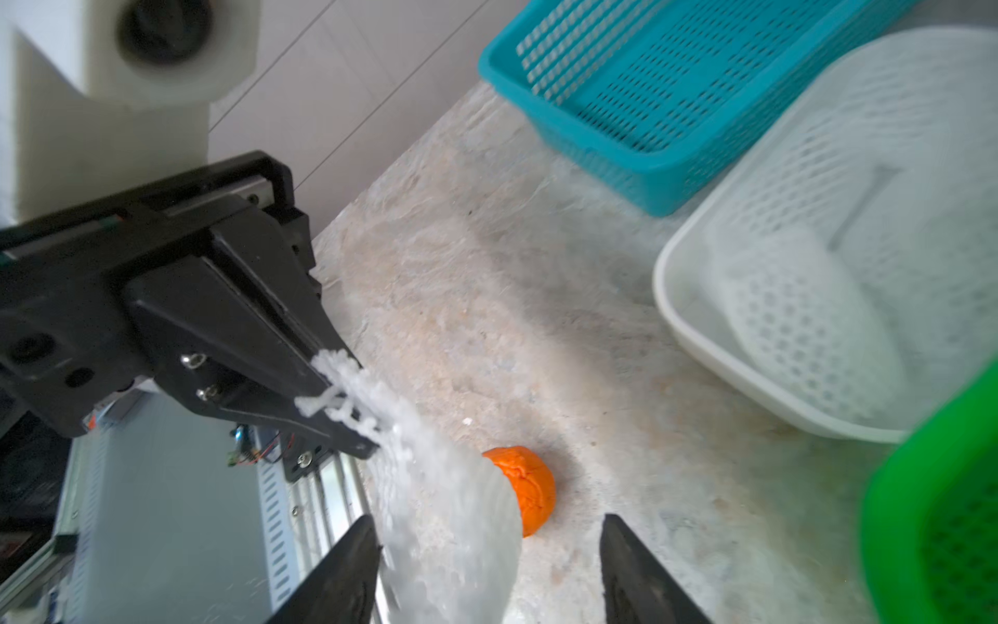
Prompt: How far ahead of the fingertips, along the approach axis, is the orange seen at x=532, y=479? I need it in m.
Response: 0.114 m

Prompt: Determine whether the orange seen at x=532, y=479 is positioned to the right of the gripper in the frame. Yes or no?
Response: yes

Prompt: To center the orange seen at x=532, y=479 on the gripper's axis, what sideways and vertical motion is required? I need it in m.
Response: right: 0.032 m, down: 0.109 m

